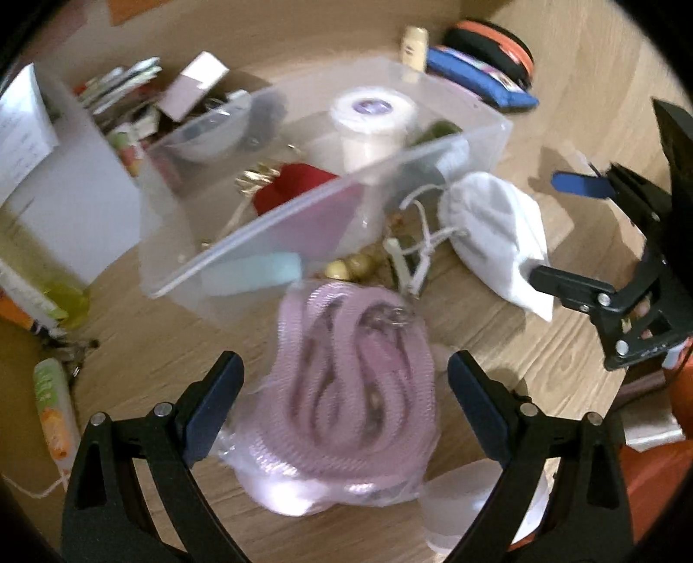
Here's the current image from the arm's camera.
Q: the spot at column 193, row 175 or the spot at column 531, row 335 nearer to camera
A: the spot at column 531, row 335
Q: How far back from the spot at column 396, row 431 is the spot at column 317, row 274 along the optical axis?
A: 8.9 cm
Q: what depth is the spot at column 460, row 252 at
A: 16.2 cm
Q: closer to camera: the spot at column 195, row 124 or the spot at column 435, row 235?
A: the spot at column 435, row 235
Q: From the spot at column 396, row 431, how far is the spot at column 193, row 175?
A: 27.5 cm
